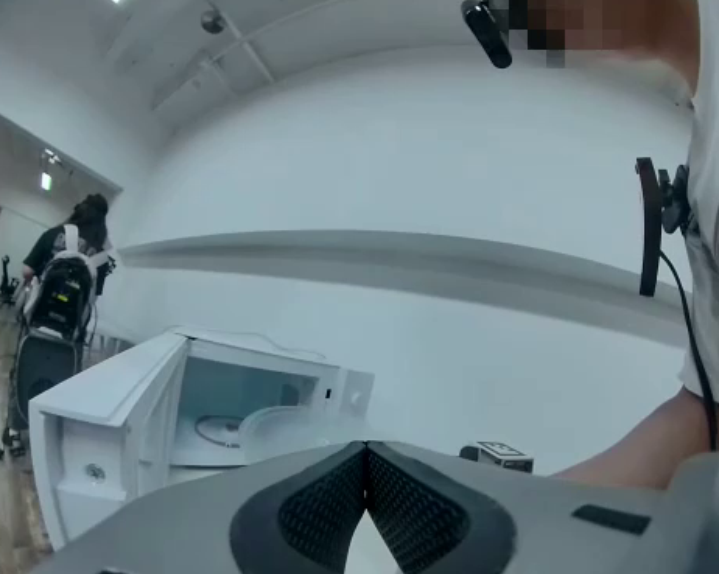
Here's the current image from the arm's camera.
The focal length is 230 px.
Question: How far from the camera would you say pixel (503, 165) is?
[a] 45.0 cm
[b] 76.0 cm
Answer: b

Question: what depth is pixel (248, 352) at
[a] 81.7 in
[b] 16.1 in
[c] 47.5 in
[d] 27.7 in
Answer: b

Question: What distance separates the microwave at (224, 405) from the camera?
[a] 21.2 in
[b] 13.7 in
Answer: a

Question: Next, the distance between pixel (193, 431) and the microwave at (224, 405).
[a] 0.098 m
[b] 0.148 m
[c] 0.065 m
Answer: b

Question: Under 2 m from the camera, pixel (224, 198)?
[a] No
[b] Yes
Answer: b

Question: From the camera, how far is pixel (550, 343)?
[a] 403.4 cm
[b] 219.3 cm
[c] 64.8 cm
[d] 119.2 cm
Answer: c

